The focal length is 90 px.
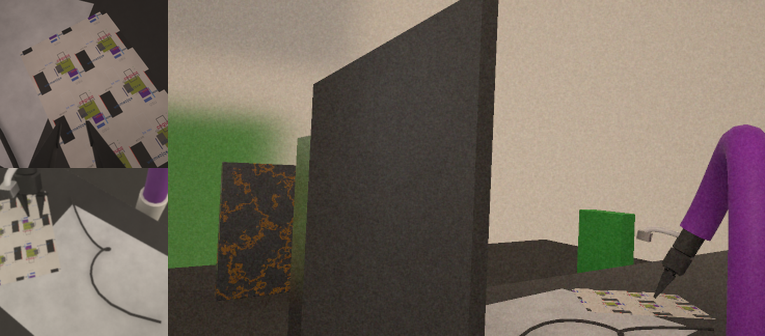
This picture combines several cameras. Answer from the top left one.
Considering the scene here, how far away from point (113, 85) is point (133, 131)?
0.084 meters

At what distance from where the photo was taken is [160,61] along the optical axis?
0.619ft

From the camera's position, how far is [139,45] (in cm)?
19.2

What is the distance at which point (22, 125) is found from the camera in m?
0.145

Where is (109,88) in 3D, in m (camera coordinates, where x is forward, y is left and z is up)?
(0.171, -0.046, -0.009)

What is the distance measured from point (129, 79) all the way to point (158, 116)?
7.9 cm

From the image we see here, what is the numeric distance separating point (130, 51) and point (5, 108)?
0.271 meters

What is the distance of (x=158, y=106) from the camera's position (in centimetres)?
17.2

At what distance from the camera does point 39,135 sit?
145 millimetres

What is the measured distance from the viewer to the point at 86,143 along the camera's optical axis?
0.150 meters

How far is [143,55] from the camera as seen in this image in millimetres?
189

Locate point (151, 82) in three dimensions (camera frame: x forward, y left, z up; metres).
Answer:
(0.179, -0.121, 0.001)

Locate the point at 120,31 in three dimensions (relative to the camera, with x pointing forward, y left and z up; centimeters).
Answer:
(19.5, -7.4, 10.9)

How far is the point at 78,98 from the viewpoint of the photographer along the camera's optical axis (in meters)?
0.163

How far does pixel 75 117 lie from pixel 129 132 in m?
0.094

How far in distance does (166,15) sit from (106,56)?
15.6cm

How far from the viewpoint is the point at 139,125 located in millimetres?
163
